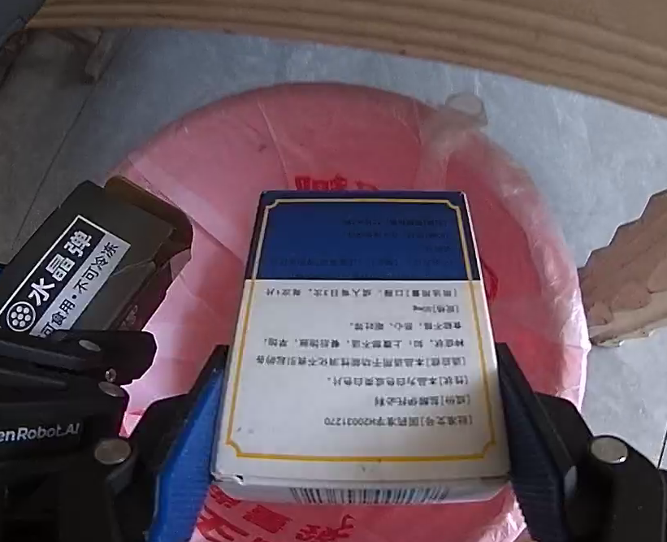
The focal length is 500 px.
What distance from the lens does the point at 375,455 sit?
0.094 metres

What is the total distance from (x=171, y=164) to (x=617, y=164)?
0.470m

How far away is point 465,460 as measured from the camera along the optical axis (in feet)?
0.300

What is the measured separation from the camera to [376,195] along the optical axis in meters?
0.140

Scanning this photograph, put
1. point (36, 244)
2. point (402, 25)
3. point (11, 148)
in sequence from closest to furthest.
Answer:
point (402, 25)
point (36, 244)
point (11, 148)

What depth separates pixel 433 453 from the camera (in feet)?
0.305

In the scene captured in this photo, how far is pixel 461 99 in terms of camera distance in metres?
0.212

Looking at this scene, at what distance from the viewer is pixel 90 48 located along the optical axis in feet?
2.032

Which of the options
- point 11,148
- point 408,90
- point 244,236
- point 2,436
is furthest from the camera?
point 11,148

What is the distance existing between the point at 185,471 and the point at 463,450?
5.3 centimetres

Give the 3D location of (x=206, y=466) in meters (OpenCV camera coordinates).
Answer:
(-0.025, 0.039, 0.092)

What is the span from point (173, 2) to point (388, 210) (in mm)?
104

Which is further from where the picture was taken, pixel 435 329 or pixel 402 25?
pixel 402 25

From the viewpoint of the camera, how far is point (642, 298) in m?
0.281

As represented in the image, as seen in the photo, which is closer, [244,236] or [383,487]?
[383,487]

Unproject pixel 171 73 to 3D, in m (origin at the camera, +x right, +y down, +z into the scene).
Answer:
(-0.217, -0.256, 0.599)

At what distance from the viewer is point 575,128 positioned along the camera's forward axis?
0.502 metres

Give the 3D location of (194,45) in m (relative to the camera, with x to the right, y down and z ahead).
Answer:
(-0.192, -0.301, 0.608)

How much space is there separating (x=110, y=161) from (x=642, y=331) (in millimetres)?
607

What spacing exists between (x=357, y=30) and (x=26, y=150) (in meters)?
0.653

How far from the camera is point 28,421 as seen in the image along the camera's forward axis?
0.086m
